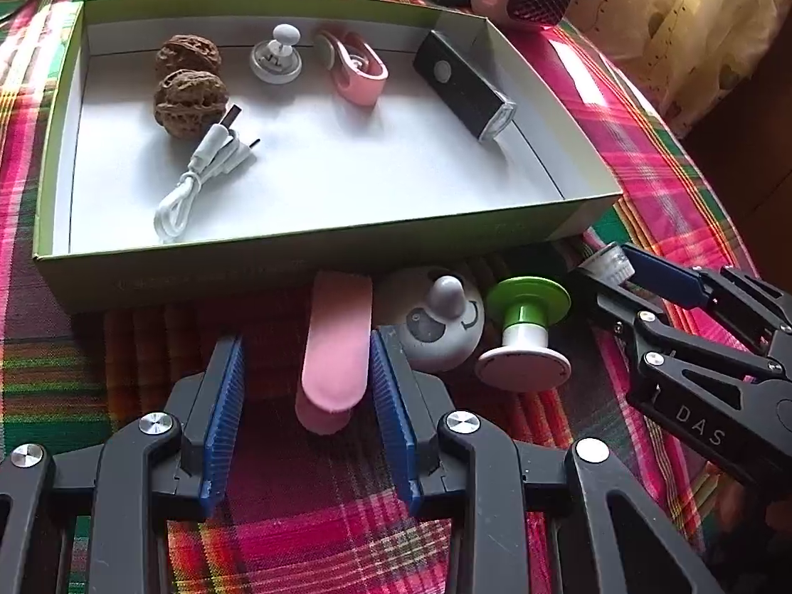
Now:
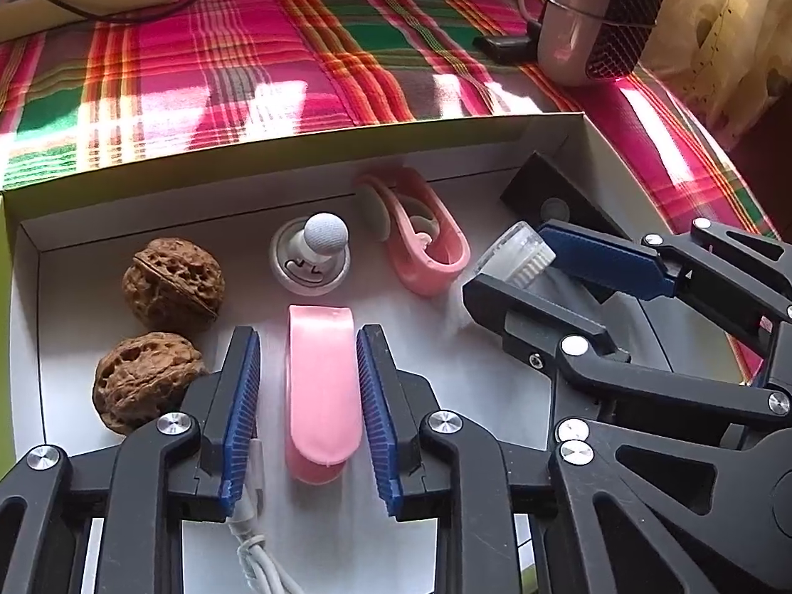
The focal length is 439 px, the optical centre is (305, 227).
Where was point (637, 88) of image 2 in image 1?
[568, 44]
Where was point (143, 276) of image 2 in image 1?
[172, 49]
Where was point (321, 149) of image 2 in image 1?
[291, 5]
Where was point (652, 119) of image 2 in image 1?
[573, 61]
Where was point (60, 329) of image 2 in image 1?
[101, 96]
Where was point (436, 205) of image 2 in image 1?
[368, 51]
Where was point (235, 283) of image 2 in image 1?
[225, 76]
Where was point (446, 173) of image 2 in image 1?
[381, 45]
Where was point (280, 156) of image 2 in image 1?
[265, 5]
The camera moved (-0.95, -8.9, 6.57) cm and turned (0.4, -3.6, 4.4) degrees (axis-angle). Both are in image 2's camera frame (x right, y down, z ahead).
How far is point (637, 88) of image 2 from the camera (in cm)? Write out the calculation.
Match in image 1: (568, 44)
Lens distortion: too large to triangulate
Estimated depth ≈ 29.2 cm
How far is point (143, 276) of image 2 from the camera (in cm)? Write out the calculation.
Match in image 1: (172, 49)
Lens distortion: too large to triangulate
Estimated depth ≈ 11.7 cm
